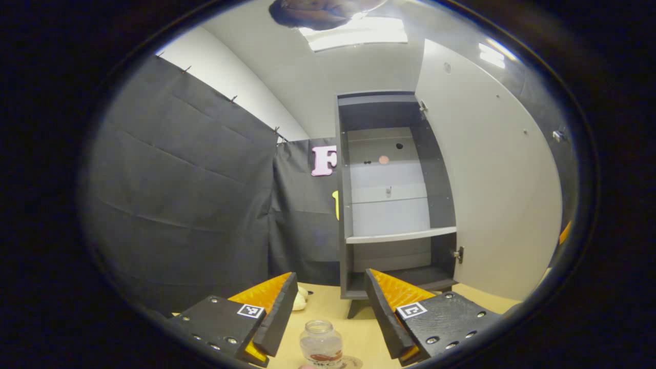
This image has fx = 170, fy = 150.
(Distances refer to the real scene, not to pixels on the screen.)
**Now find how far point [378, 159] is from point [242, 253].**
0.90 meters

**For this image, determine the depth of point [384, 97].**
0.53 meters

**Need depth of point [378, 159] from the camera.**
0.56 meters

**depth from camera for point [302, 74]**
1.70 meters

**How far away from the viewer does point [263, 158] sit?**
1.15 meters

